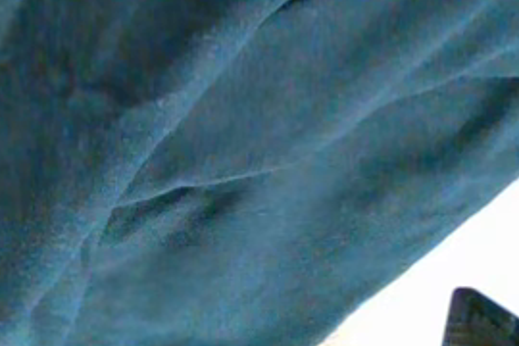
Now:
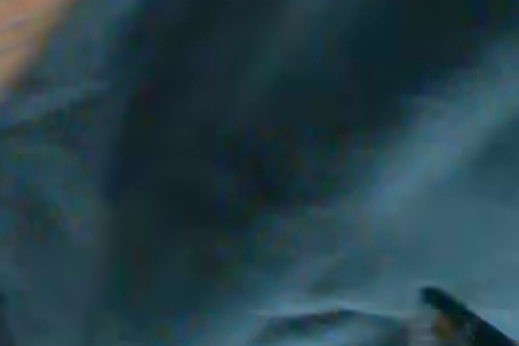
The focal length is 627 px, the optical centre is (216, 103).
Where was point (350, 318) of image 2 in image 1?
[187, 193]
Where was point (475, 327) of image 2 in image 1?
on the gripper
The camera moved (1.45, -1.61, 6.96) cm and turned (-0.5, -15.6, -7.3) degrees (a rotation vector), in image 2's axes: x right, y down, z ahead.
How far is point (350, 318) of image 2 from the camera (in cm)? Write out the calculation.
Match in image 1: (187, 193)
Lens distortion: small
Corrected for the turn = (187, 193) rotated by (0.5, 15.6, 7.3) degrees = (348, 196)
Shift in y = 196 − 318 = -122 px
Pixels from centre = 196 − 103 = 93 px
Depth = (focal length × move down − pixels from centre × move ahead) ÷ shift = (627 × (-1.61) − 93 × 6.96) ÷ (-122) = (-1009.47 − 647.28) ÷ (-122) = -1656.75 ÷ (-122) = 13.6 cm
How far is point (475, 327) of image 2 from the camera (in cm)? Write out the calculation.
Match in image 1: it moves with the camera, so can't triangulate
Estimated depth ≈ 7.8 cm
